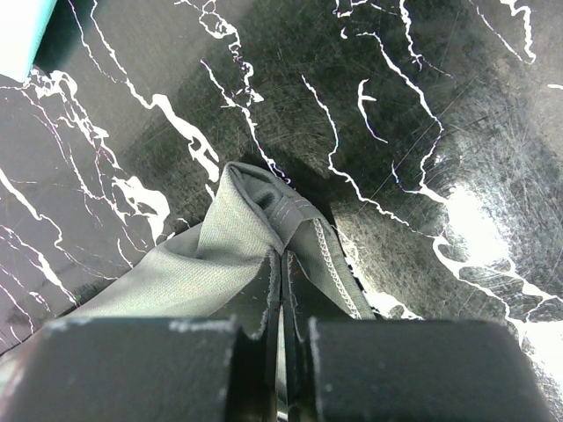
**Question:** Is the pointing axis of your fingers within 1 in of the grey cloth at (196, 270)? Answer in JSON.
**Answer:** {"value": false}

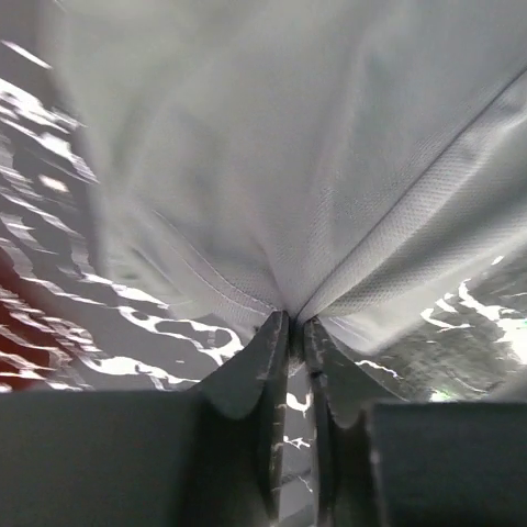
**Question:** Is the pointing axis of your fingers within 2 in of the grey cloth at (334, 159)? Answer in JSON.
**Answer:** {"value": true}

